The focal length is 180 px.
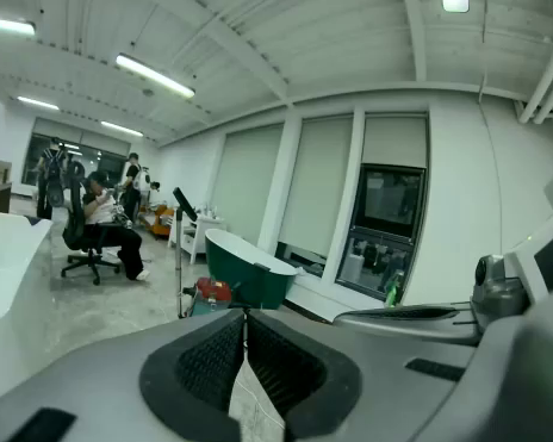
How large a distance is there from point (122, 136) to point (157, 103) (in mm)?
2275

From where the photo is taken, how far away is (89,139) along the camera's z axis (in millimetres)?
3317

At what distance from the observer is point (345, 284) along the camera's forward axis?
206.6 centimetres

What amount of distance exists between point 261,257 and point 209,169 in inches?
93.23

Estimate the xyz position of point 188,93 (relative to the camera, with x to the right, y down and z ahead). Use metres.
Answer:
(-1.210, -1.892, 2.097)

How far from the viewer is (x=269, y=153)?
2.876m

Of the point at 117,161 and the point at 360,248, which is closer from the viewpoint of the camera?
the point at 360,248

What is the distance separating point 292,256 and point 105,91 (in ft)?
16.620

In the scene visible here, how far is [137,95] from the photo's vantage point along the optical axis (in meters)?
2.572

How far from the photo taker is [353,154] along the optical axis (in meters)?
1.986

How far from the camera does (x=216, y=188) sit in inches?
138.61

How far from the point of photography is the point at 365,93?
1.916 m

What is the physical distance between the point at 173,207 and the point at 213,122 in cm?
228.5

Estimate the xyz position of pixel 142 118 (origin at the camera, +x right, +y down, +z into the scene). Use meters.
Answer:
(-3.522, -2.846, 3.640)

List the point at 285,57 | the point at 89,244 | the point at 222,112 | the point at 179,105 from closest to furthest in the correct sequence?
the point at 89,244, the point at 285,57, the point at 179,105, the point at 222,112

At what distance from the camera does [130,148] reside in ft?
13.943

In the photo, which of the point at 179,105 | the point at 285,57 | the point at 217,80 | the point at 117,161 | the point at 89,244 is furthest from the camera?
the point at 117,161

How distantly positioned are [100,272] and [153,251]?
1.210 m

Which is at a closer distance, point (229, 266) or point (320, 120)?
point (229, 266)

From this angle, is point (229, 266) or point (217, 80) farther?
point (217, 80)

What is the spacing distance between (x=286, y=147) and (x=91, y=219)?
255.9 centimetres

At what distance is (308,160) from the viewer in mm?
2464

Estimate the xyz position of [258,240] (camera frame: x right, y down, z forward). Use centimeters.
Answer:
(-28.3, 29.8, 278.3)
